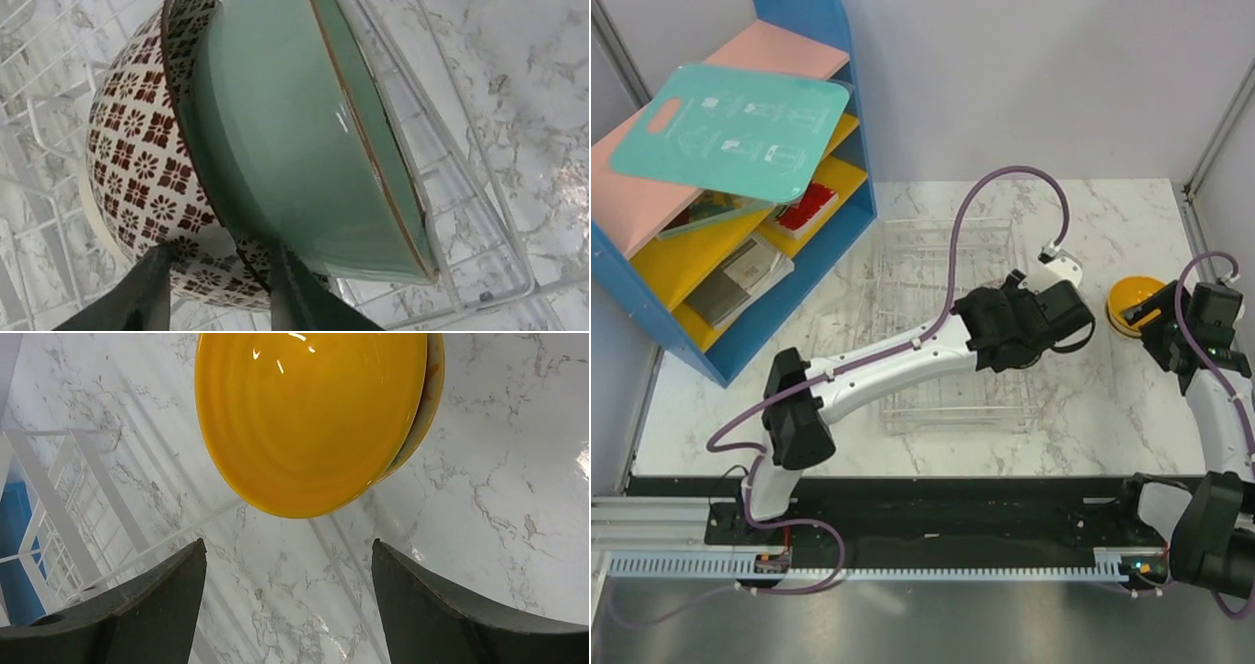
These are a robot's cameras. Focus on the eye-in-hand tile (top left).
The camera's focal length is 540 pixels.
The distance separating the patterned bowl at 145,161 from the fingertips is 3 cm.
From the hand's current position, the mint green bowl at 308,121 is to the right.
